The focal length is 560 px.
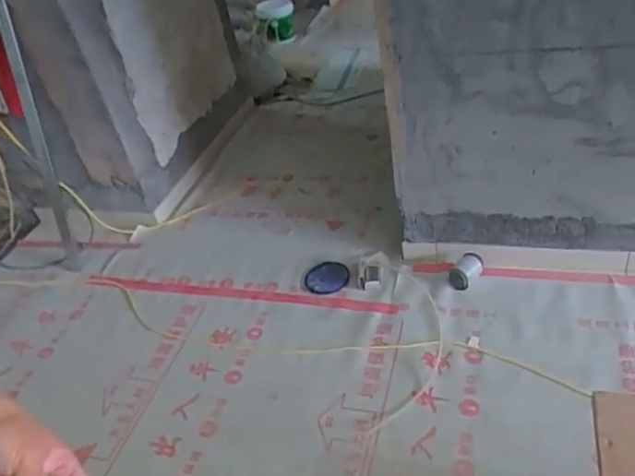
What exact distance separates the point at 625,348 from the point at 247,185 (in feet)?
5.005

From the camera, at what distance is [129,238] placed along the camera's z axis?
2.183 metres

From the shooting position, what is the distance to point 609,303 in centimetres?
164.4

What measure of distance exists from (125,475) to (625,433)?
49.27 inches

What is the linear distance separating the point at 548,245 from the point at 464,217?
11.57 inches

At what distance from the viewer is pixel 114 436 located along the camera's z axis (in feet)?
5.141

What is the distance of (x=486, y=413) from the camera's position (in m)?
1.439

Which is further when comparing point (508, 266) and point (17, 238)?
point (17, 238)

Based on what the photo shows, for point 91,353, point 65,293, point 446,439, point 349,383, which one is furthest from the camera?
point 65,293

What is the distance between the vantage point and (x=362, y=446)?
1.404 metres

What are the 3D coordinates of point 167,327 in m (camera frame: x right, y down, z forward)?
(-0.469, 0.283, 1.797)

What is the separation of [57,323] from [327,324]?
867 mm

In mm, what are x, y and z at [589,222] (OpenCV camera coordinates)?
(865, -48, 1744)

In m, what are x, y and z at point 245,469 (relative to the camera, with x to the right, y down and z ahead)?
(-0.182, 0.586, 1.440)

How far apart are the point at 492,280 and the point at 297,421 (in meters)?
0.774

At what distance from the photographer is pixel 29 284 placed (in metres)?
2.033

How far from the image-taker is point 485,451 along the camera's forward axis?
1371 millimetres

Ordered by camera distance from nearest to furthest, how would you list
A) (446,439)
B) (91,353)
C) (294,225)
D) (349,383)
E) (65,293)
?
(446,439) < (349,383) < (91,353) < (65,293) < (294,225)

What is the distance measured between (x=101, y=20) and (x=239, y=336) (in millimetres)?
1064

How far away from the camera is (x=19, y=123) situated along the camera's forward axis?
187.7 cm

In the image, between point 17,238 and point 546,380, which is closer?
point 546,380

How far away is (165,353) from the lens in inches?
68.01

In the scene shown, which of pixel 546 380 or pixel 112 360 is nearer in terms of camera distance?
pixel 546 380
